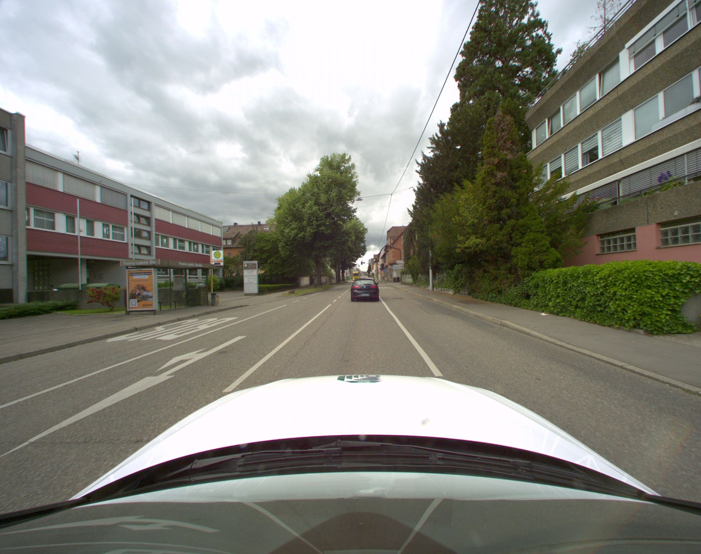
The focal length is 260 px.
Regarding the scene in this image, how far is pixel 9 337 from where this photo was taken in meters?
7.73

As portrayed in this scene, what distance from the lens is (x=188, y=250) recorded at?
33.0 m

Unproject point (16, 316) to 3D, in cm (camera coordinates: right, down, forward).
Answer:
(-1838, 219, 1422)

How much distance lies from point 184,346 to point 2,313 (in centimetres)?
1630

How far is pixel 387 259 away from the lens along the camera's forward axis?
2744 inches

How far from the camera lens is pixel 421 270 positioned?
2669 cm

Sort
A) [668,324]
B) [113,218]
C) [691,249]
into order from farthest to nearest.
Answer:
[113,218]
[691,249]
[668,324]

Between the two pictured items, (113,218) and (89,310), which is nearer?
(89,310)

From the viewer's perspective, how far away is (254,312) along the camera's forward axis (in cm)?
1367

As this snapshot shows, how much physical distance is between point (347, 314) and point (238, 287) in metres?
34.5

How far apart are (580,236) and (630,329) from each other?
6.37 metres

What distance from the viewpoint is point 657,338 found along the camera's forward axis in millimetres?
5418

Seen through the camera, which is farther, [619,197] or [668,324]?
[619,197]

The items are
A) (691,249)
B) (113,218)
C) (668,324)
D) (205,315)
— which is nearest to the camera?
(668,324)

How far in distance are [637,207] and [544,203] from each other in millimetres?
3072

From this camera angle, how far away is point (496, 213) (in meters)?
10.3

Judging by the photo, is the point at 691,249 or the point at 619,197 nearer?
the point at 691,249

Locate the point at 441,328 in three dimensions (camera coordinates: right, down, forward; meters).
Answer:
(2.46, 1.50, 7.49)

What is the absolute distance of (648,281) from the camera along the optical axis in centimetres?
579

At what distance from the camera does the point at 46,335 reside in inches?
316

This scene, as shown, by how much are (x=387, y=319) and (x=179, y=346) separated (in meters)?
6.15

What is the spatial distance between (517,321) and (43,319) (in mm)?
20420

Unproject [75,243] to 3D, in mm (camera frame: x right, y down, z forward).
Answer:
(-21359, -2385, 20033)
